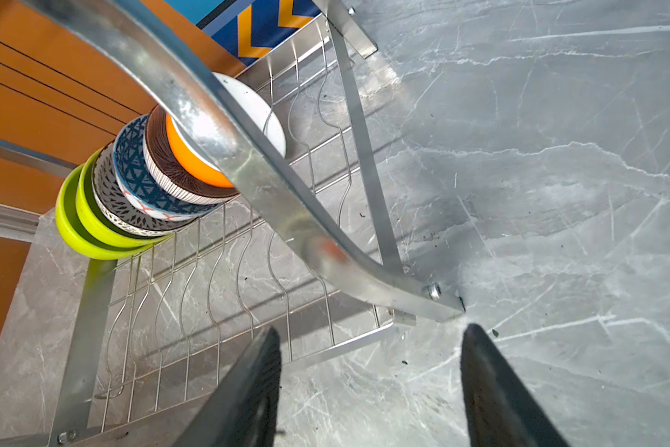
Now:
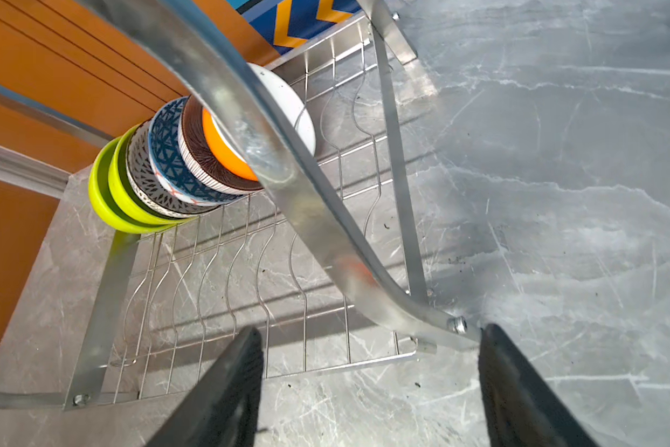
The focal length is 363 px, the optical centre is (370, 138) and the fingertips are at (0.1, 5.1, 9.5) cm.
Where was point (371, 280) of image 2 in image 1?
[342, 256]
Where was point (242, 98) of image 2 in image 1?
[183, 75]
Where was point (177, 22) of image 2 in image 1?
[103, 2]
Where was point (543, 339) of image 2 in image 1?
[517, 297]
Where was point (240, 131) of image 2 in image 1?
[184, 112]
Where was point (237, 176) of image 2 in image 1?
[209, 184]
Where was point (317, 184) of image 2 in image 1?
[272, 160]
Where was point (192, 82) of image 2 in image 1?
[128, 65]
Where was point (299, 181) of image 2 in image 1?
[249, 154]
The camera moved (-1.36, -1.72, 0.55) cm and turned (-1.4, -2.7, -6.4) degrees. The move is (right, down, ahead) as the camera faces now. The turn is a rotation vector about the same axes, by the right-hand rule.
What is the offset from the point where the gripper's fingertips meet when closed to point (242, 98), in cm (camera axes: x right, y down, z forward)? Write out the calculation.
Same point in image 1: (183, 75)
Lens distortion: small
Corrected for the turn = (183, 75) rotated by (1.4, 2.7, 6.4) degrees = (212, 48)
Parallax in y = 48 - 98 = -50 px
Pixels from centre = 48 - 138 = -90 px
Depth = (focal length * move down - pixels from centre * move ahead) / parallax = (363 * (-1.72) - (-90) * 0.55) / (-50) = (-624.36 - (-49.5)) / (-50) = -574.86 / (-50) = 11.5 cm
Right of the camera = (x - centre x) * depth / focal length = (242 - 370) * 11.5 / 363 = -4.1 cm
Down from the camera = (y - centre y) * depth / focal length = (98 - 138) * 11.5 / 363 = -1.3 cm
From the fingertips = (right, down, depth) - fingertips = (-4.1, -1.3, 11.5) - (0.1, 5.1, 9.5) = (-4.2, -6.4, 2.0) cm
Between the fingers? no
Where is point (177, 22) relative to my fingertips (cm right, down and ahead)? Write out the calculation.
Same point in image 1: (103, 2)
Lens distortion: small
Corrected for the turn = (103, 2) rotated by (1.4, 2.7, 6.4) degrees = (143, -31)
Parallax in y = -31 - 22 = -53 px
Pixels from centre = -31 - 138 = -169 px
Depth = (focal length * move down - pixels from centre * move ahead) / parallax = (363 * (-1.72) - (-169) * 0.55) / (-53) = (-624.36 - (-92.95)) / (-53) = -531.41 / (-53) = 10.0 cm
Right of the camera ≈ -5.3 cm
Down from the camera ≈ -3.0 cm
From the fingertips = (right, down, depth) - fingertips = (-5.3, -3.0, 10.0) - (0.1, 5.1, 9.5) = (-5.4, -8.1, 0.5) cm
Between the fingers? no
